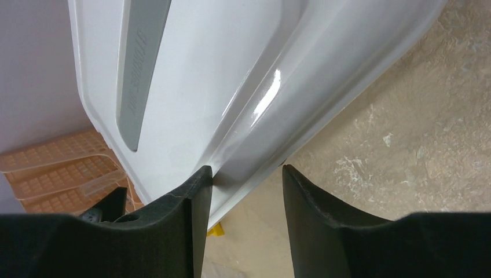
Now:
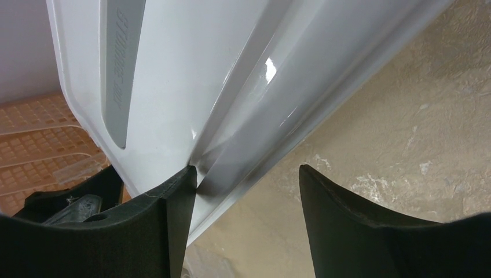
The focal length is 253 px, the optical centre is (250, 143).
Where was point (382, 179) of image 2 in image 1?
[357, 159]
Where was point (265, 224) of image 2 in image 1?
[269, 226]
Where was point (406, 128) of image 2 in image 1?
[365, 106]
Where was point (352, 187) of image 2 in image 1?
[334, 172]
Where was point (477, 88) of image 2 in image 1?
[408, 61]
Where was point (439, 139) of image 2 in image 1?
[392, 111]
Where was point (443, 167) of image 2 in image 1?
[401, 136]
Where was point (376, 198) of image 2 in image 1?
[356, 179]
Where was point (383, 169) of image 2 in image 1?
[355, 149]
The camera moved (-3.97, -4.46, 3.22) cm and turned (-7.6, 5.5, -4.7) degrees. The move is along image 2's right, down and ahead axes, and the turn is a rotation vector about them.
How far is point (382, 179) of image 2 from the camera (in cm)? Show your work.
Match in image 1: (357, 159)
Lens distortion: small
With the camera's turn undone = (357, 159) rotated by (7.6, -5.5, 4.7) degrees = (329, 133)
Shift in x = 329 − 382 = -53 px
Pixels from centre = 329 − 250 = 79 px
Depth = (focal length × move right − pixels from centre × move ahead) ÷ shift = (253 × (-3.97) − 79 × 3.22) ÷ (-53) = (-1004.41 − 254.38) ÷ (-53) = -1258.79 ÷ (-53) = 23.8 cm
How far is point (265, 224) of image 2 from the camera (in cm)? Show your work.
Match in image 1: (269, 226)
Lens distortion: small
With the camera's turn undone = (269, 226) rotated by (7.6, -5.5, 4.7) degrees = (239, 190)
Shift in y = 190 − 224 = -34 px
Pixels from centre = 190 − 143 = 47 px
Depth = (focal length × move down − pixels from centre × move ahead) ÷ shift = (253 × (-4.46) − 47 × 3.22) ÷ (-34) = (-1128.38 − 151.34) ÷ (-34) = -1279.72 ÷ (-34) = 37.6 cm
